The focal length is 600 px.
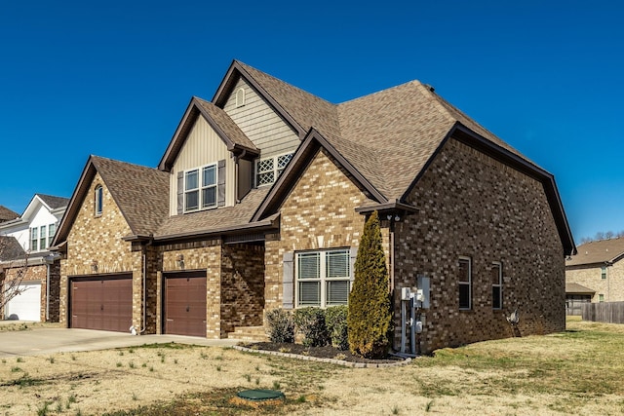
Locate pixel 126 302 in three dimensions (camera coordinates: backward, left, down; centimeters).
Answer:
(-2291, 705, 359)

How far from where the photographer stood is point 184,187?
23250mm

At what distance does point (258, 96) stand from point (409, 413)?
1543 centimetres

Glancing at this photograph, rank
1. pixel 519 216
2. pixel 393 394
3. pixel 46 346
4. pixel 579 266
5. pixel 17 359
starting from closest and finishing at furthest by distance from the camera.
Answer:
pixel 393 394 < pixel 17 359 < pixel 46 346 < pixel 519 216 < pixel 579 266

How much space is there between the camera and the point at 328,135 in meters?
16.7

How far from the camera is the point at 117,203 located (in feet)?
75.5

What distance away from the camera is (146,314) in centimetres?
2161

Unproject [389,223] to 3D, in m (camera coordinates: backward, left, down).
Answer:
(-14.77, -1.90, 0.38)

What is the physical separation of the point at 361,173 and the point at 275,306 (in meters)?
4.87

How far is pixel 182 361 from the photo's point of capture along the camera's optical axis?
13.3 metres

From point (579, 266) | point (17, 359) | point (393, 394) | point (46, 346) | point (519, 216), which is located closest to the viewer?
point (393, 394)

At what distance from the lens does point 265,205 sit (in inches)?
695

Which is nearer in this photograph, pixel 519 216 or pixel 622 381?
pixel 622 381

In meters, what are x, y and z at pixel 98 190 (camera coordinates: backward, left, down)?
(-24.56, 8.67, -0.71)

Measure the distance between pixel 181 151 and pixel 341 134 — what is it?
6429 millimetres

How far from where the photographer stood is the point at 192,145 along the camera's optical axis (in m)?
23.0

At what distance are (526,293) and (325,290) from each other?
8491 millimetres

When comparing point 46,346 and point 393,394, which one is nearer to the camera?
point 393,394

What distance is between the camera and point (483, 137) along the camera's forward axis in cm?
1859

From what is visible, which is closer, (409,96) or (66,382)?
(66,382)

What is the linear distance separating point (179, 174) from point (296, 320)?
9.77 meters

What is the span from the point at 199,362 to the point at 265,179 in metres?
9.21

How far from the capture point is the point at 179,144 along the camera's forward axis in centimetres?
2344
